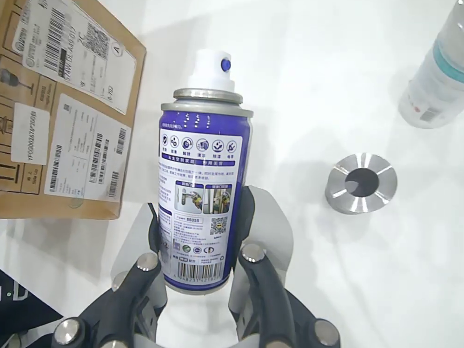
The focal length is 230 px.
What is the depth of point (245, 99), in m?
0.236
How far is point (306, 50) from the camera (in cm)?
21.0
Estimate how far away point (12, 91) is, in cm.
17.4
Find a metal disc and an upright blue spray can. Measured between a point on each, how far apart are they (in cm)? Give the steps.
Metal disc: pixel (362, 183), depth ≈ 13.9 cm
Upright blue spray can: pixel (204, 159), depth ≈ 8.6 cm
Difference in the image plane ≈ 9.8 cm
Depth difference = 13.9 - 8.6 = 5.3 cm
Total distance = √(difference in the image plane² + depth difference²) = √(9.8² + 5.3²) = 11.1 cm
